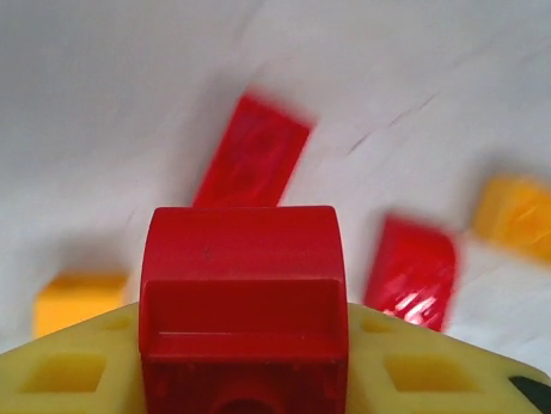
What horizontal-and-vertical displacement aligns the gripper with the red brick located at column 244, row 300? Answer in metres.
Shift it 0.001 m to the left and 0.022 m up.
